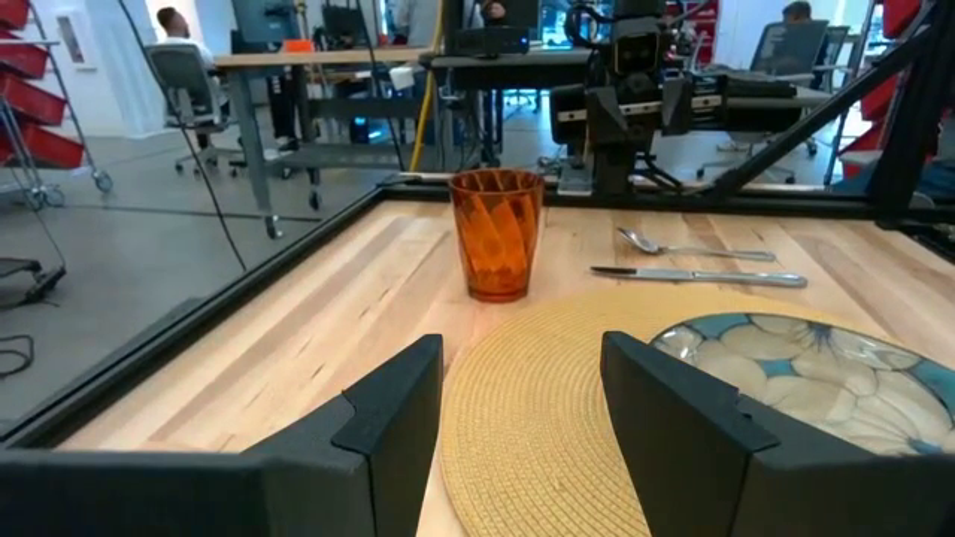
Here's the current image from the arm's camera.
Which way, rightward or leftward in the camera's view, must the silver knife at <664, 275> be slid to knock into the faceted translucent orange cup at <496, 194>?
leftward

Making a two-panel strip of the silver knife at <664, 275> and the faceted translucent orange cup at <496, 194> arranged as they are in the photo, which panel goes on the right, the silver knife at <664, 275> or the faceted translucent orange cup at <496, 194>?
the silver knife

